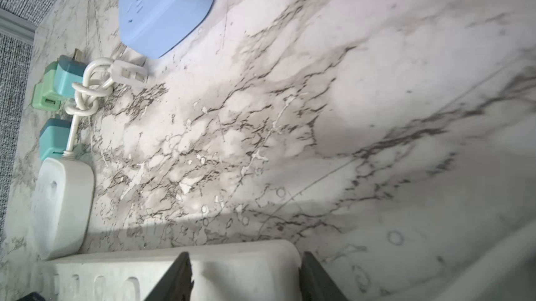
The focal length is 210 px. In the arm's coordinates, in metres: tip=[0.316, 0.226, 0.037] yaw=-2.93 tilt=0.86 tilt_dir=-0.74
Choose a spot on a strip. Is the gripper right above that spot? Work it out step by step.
Strip: pixel (240, 267)
Going straight down, the gripper lands at: (248, 267)
Error right in the picture ≈ 0.002 m
Error up in the picture ≈ 0.003 m
Picture right, in the arm's axes = (cos(yaw), sin(yaw)) = (cos(-2.93), sin(-2.93)) = (-0.978, -0.210)
Picture up, in the arm's axes = (-sin(yaw), cos(yaw)) = (0.210, -0.978)
Move = error right × picture right + error up × picture up = 0.002 × (-0.978, -0.210) + 0.003 × (0.210, -0.978) = (-0.001, -0.003) m
New position = tip + move = (0.316, 0.226) + (-0.001, -0.003) = (0.315, 0.223) m
Length of the move = √((-0.001)² + (-0.003)²) = 0.003 m
Lined up (within 0.02 m)? 0.003 < 0.02, so yes
